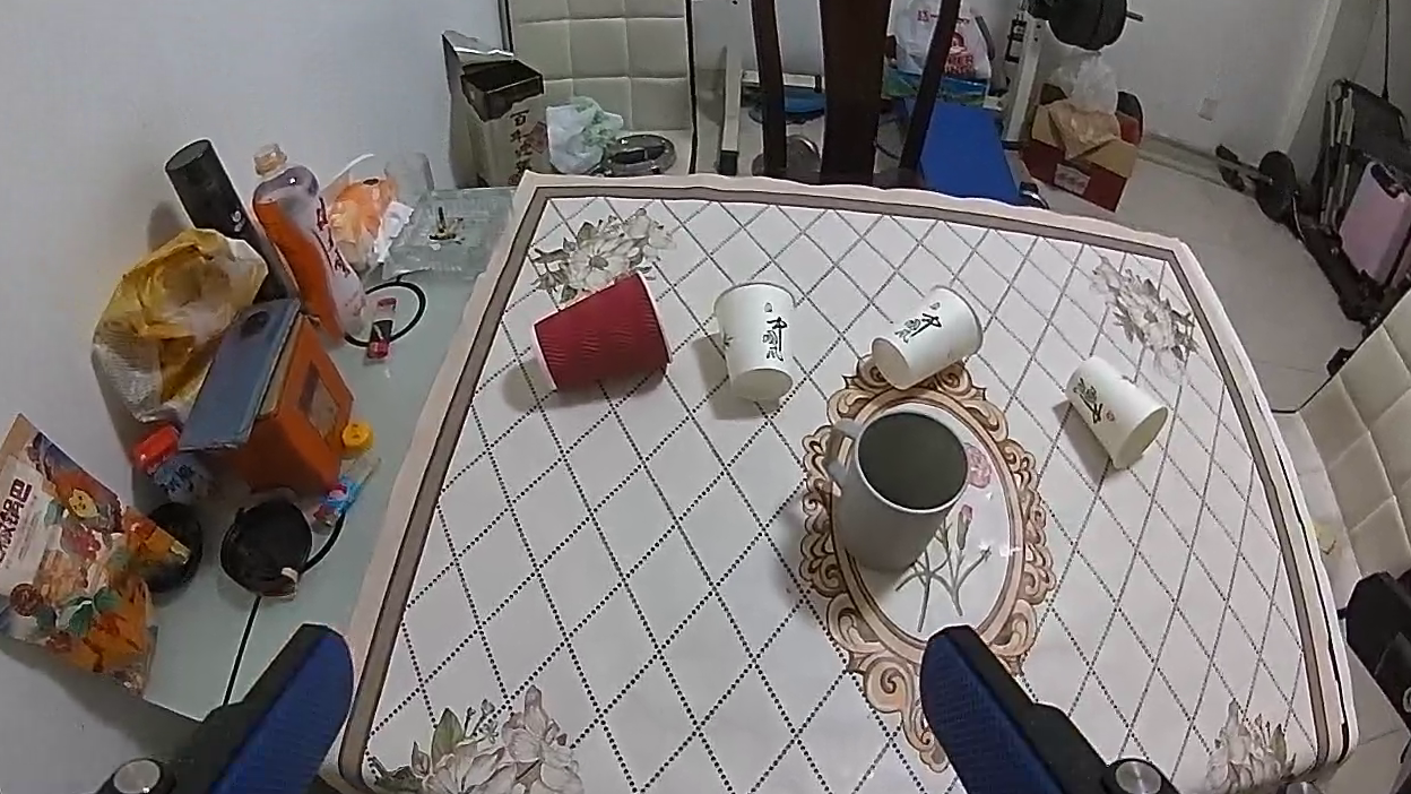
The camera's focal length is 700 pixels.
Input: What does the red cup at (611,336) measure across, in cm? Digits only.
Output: 10.2
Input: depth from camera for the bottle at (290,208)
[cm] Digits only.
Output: 56.8
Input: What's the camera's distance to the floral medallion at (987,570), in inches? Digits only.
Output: 19.3
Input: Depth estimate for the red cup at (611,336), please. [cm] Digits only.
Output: 58.1
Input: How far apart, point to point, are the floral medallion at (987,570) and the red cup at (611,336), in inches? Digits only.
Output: 14.4
